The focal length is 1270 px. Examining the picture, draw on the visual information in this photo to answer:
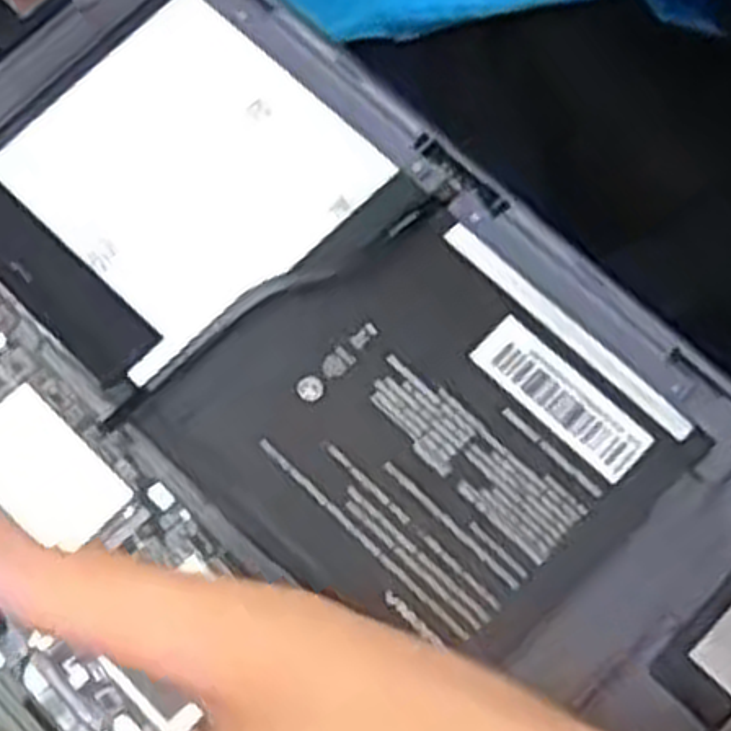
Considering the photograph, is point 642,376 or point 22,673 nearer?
point 22,673

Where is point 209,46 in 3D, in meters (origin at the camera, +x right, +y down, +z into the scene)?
(-0.040, -0.082, 0.326)

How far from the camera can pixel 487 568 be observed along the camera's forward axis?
0.289 m

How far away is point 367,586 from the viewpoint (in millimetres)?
286

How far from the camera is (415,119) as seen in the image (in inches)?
12.66

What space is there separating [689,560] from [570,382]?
0.047m

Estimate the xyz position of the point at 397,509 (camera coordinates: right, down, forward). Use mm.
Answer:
(7, 33, 292)

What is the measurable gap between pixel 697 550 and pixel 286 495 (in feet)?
0.303

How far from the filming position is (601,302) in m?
0.312

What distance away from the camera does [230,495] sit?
29.1cm

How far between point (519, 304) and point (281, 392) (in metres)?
0.061

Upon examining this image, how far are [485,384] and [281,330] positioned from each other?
0.049m

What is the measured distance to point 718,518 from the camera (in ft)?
0.984

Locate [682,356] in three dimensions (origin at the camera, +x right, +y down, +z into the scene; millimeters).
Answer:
(72, -2, 307)

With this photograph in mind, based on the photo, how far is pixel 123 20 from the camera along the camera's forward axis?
326 mm

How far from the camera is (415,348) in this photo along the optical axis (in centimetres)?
30.4

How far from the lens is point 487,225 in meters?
0.315

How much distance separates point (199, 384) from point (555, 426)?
3.26 inches

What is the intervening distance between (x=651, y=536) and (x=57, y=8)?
197mm
